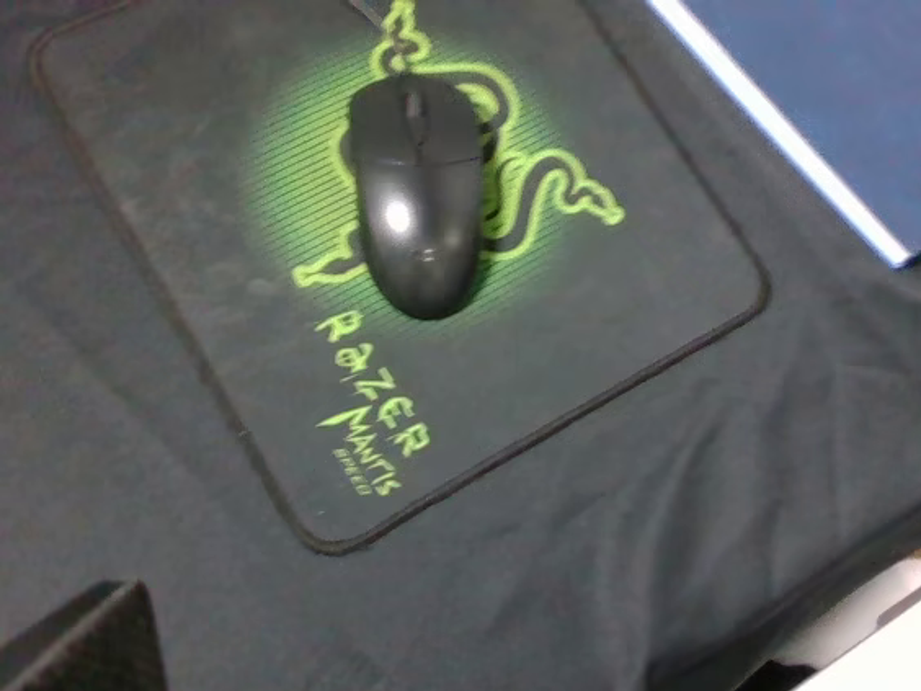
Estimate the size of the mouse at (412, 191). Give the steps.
Actual size ≈ 10.6 cm
Opposite edges: (412, 74), (412, 316)
Size in pixels = 316 - 74 = 242 px
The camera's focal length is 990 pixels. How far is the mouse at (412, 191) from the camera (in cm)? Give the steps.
Depth = focal length * actual size / size in pixels = 990 * 10.6 / 242 = 43.4 cm
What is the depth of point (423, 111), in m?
0.425
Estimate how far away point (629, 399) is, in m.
0.445
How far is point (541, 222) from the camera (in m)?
0.456
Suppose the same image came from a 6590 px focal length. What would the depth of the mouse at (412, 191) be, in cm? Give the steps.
Depth = focal length * actual size / size in pixels = 6590 * 10.6 / 242 = 288.7 cm
